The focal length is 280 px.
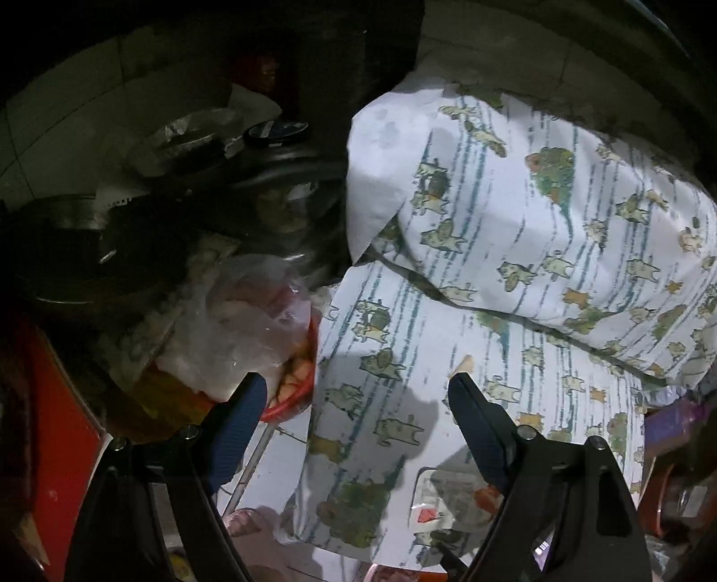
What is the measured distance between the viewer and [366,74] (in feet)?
0.838

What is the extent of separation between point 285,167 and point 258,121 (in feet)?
0.753

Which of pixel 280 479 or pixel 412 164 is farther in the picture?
pixel 280 479

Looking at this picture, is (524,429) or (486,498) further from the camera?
(486,498)

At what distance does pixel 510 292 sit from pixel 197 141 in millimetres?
472

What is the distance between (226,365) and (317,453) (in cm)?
15.6

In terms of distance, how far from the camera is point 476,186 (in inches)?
9.64

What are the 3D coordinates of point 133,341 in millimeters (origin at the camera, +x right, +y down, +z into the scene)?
(-320, 58, 293)

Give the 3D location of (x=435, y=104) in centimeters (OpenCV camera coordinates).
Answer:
(8.7, -22.2, 24.4)

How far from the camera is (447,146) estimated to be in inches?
9.32

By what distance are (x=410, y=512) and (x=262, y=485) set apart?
372mm

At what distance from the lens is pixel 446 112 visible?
23.8cm

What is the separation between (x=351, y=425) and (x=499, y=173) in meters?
0.311

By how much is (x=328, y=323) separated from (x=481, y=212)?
0.242 meters

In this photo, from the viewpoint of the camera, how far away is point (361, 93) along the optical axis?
270 millimetres

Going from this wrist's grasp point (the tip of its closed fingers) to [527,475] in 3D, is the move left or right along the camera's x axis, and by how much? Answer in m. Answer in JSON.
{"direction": "right", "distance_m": 0.045}

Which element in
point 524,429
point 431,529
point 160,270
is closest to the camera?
point 524,429

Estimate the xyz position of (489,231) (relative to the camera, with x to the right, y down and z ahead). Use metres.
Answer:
(0.141, -0.076, 0.266)

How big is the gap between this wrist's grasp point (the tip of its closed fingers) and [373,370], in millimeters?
184

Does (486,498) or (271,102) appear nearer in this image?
(486,498)

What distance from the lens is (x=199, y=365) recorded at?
323 millimetres

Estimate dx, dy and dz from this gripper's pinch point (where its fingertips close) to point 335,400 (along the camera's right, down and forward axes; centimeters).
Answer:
(-2.4, 7.2, 15.3)

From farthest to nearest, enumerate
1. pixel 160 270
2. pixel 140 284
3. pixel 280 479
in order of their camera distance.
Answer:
pixel 280 479 → pixel 160 270 → pixel 140 284

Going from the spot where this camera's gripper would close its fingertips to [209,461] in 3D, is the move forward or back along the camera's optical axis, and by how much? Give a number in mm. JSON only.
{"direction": "back", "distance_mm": 68}

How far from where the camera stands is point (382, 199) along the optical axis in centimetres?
26.9

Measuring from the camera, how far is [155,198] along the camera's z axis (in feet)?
0.915

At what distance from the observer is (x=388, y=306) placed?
357 mm
